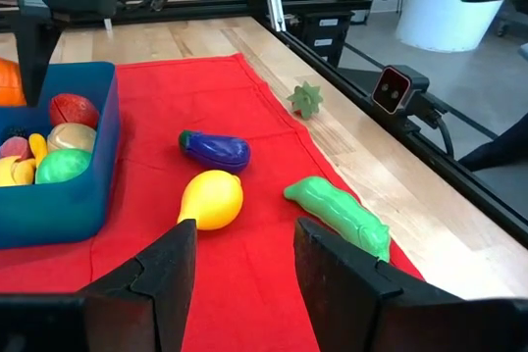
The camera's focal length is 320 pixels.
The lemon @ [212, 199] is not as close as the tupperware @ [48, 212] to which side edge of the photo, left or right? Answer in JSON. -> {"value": "left"}
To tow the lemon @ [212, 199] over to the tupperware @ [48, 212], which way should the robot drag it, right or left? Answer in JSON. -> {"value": "left"}
